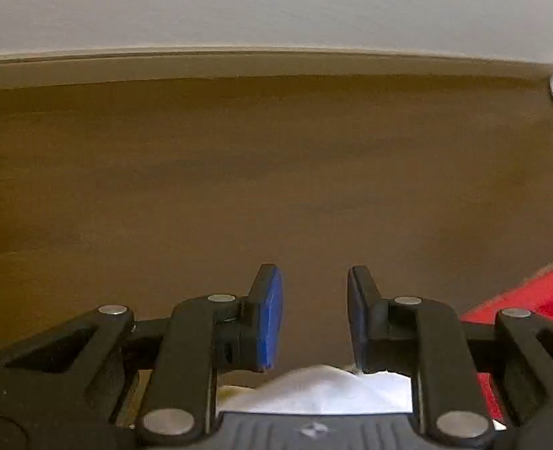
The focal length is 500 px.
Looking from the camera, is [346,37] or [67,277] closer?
[67,277]

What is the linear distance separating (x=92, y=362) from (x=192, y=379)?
18 mm

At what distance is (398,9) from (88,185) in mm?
820

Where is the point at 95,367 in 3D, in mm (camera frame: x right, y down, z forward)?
(-30, 24, 77)

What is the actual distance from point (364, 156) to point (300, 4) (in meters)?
0.367

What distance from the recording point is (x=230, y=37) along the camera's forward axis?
1.027 meters

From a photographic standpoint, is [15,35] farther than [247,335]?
Yes

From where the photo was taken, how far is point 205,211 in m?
0.907

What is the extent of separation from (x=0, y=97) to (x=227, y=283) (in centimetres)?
60.3

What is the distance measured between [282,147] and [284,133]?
1.56 inches

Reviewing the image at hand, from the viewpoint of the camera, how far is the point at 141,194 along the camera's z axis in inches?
34.85

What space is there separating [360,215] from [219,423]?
3.150 feet

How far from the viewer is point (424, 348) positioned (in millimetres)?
84

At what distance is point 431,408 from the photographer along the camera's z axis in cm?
6.6

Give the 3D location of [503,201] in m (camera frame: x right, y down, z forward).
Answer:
(0.573, -0.050, 1.175)

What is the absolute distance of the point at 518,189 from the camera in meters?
1.218

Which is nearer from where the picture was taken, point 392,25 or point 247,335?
point 247,335

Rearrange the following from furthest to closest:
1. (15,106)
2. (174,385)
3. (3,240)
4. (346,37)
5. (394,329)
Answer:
(346,37)
(15,106)
(3,240)
(394,329)
(174,385)

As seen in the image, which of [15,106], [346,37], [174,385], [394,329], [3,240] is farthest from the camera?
[346,37]

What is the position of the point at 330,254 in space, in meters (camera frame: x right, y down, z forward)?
(0.100, 0.055, 0.937)

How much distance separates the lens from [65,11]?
32.58 inches

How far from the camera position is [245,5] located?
96.4 cm

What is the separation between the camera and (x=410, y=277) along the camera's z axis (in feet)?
3.148
